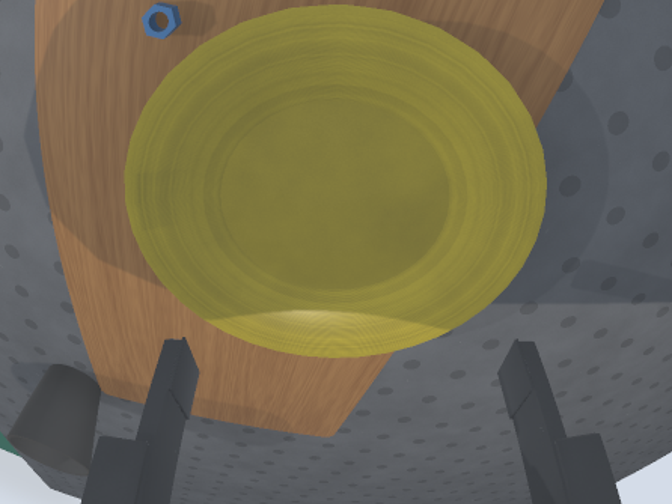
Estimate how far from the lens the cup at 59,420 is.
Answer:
around 10.2 inches
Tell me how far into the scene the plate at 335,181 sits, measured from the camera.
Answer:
around 7.1 inches
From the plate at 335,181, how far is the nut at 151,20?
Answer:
around 4.1 inches
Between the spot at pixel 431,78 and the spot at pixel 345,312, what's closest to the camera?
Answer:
the spot at pixel 431,78
